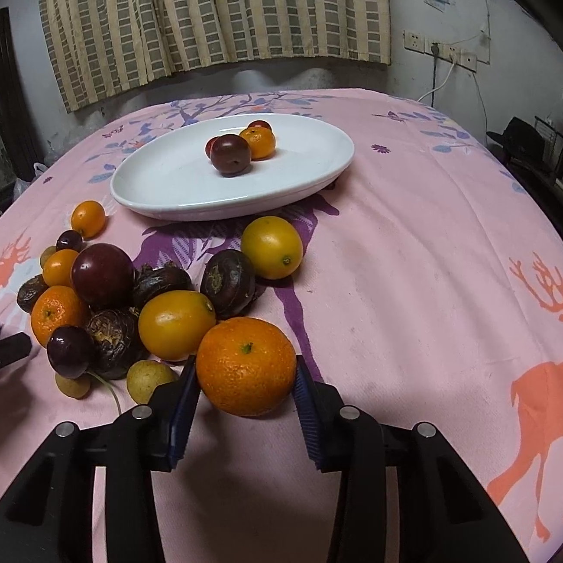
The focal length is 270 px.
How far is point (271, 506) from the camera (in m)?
0.09
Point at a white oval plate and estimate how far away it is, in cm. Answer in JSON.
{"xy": [169, 179], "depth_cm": 27.0}
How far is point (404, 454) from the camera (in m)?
0.06
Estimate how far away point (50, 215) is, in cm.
29.3
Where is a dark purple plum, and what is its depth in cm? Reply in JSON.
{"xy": [70, 348], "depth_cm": 10.8}
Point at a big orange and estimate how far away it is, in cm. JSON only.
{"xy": [246, 358], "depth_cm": 10.1}
